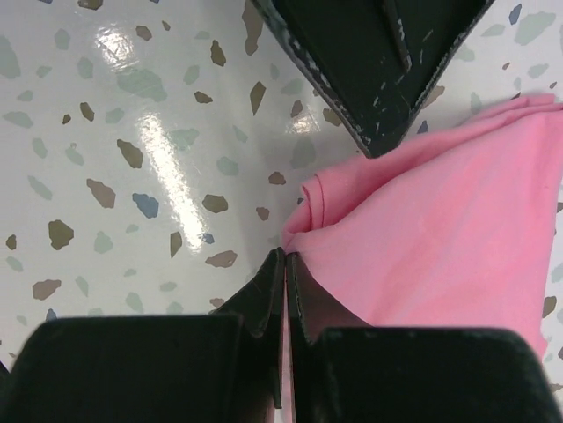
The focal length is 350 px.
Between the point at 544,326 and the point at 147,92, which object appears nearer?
the point at 147,92

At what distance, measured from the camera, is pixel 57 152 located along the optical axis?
0.646ft

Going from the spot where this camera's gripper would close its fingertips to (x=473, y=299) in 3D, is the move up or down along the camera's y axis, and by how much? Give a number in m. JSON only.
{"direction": "down", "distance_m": 0.042}

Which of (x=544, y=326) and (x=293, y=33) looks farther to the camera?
(x=544, y=326)

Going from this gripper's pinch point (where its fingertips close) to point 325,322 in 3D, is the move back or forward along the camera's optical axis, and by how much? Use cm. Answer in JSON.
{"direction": "back", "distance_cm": 7.3}

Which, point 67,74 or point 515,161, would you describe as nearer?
point 67,74

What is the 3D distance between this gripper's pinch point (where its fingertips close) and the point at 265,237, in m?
0.084

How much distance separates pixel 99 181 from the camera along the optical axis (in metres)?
0.205

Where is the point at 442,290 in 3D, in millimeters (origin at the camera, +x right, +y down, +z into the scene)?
(107, 51, 240)

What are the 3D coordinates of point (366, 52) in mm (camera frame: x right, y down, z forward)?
(21, -44, 91)

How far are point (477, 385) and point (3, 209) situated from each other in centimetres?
25.5

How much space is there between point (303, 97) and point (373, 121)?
104 millimetres

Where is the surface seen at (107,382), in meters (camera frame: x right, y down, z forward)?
(-0.016, 0.015, 0.030)

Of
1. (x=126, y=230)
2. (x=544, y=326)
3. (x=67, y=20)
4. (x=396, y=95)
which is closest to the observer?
(x=396, y=95)

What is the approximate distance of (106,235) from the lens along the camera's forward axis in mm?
217

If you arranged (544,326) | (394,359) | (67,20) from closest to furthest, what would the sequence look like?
(394,359)
(67,20)
(544,326)

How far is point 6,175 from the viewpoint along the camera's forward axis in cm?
19.7

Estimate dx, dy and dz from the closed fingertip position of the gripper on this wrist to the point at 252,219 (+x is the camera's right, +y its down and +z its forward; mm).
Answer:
(-22, -16, 77)

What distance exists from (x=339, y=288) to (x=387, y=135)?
123mm

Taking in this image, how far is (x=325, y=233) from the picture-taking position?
0.191m

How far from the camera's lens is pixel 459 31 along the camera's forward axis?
0.091m

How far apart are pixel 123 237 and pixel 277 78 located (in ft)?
0.448

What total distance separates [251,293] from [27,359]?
66 mm

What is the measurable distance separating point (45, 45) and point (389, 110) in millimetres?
183

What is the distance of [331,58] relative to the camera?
89 millimetres

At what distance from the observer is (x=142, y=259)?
0.225m

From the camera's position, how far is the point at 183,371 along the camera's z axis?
0.031 metres
